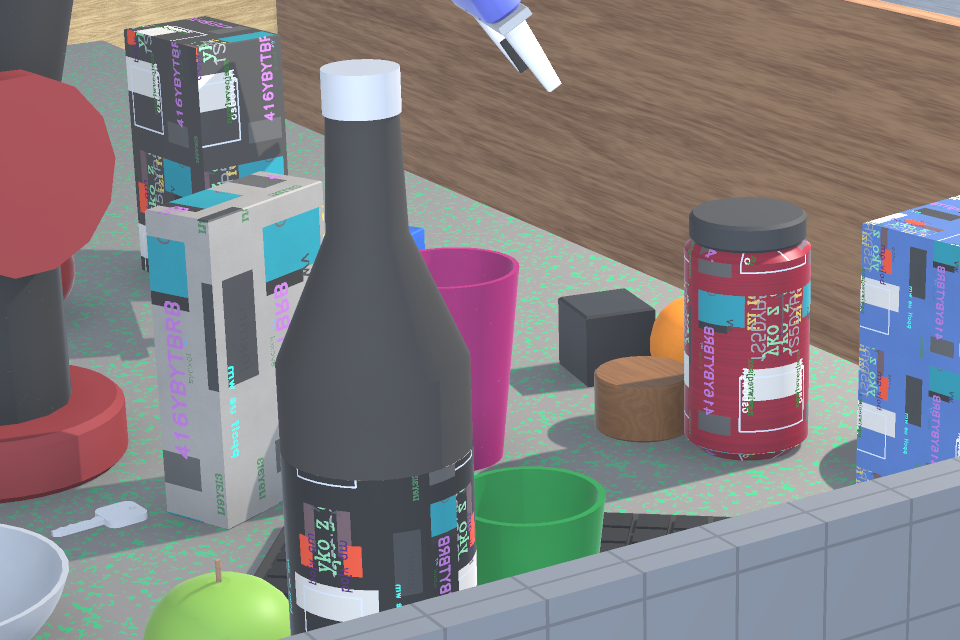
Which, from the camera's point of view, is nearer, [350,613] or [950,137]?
[350,613]

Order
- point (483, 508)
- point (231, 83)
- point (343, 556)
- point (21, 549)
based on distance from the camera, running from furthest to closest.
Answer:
point (231, 83), point (21, 549), point (483, 508), point (343, 556)

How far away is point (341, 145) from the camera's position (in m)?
0.864

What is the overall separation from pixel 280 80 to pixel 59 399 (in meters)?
0.373

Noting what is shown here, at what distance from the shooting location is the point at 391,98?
86.2 centimetres

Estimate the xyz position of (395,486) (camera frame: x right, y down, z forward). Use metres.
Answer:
(-0.032, 0.063, 0.880)

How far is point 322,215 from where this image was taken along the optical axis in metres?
1.238

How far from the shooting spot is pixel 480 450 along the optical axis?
4.210 feet

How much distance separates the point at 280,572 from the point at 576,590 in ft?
1.450

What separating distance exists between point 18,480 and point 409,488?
0.435 m

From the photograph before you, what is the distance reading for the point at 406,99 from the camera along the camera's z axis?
2.359 metres

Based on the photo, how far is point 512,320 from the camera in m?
1.274

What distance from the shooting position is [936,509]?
768mm

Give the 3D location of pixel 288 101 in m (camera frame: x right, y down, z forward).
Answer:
(-0.215, -0.246, 2.611)

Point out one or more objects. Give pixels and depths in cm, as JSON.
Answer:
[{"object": "box", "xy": [227, 336], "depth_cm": 119.0}, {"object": "cylinder", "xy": [640, 399], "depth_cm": 131.1}]

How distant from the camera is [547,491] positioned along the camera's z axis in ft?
3.416

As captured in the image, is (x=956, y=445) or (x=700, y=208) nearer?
(x=956, y=445)

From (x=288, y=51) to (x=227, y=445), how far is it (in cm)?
143.2
